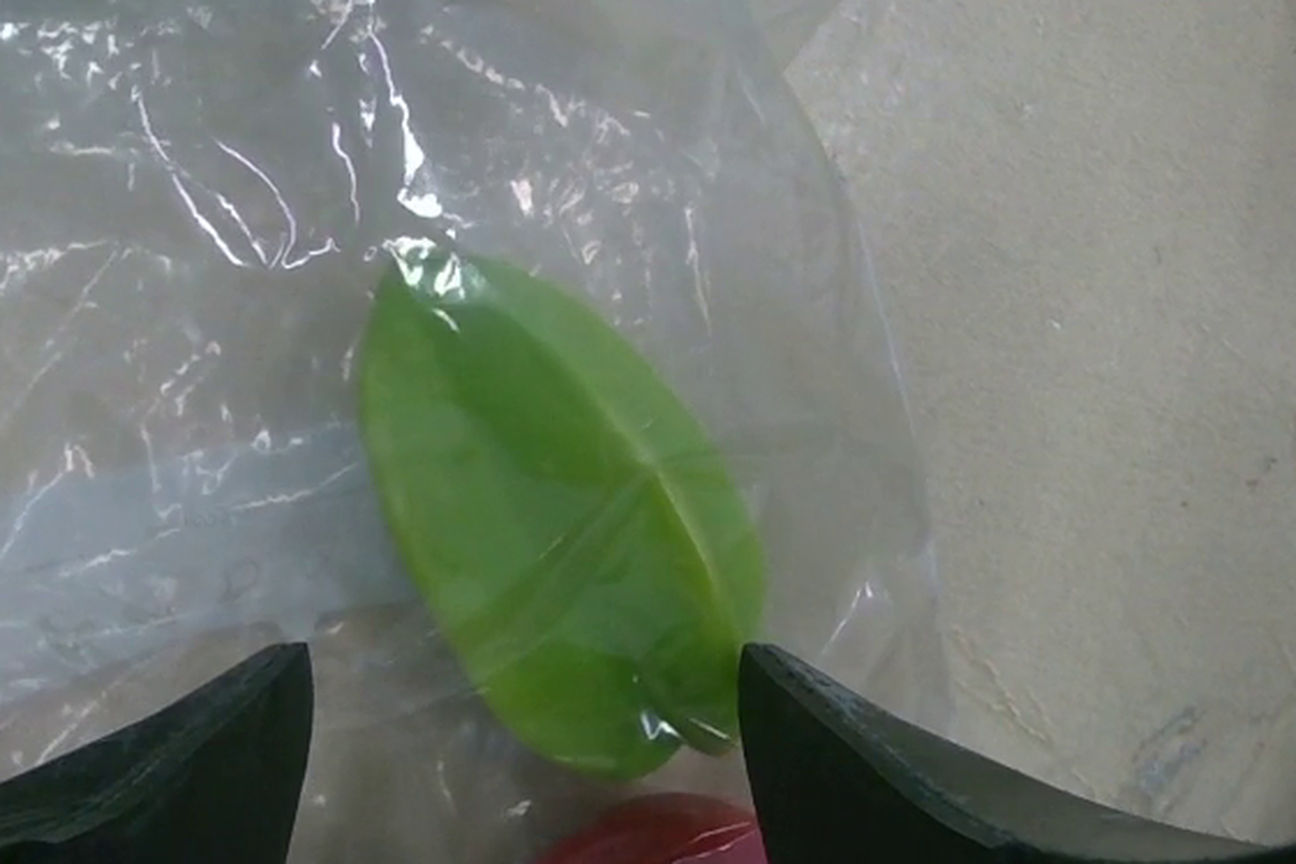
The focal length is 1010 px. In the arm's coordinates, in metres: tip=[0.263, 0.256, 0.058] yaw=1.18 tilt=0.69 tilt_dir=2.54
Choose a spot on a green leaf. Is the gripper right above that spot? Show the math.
Green leaf: pixel (562, 514)
Where the gripper would land: (509, 628)
Offset right in the image ≈ 0.008 m
Offset up in the image ≈ 0.020 m
Image right, in the arm's axes = (cos(yaw), sin(yaw)) = (cos(1.18), sin(1.18)) = (0.381, 0.925)
Image up, in the arm's axes = (-sin(yaw), cos(yaw)) = (-0.925, 0.381)
Move = offset right × image right + offset up × image up = 0.008 × (0.381, 0.925) + 0.020 × (-0.925, 0.381) = (-0.015, 0.015) m
New position = tip + move = (0.263, 0.256) + (-0.015, 0.015) = (0.248, 0.271) m
Length of the move = √((-0.015)² + 0.015²) = 0.021 m
Lined up (within 0.02 m)? 0.021 ≥ 0.02, so no
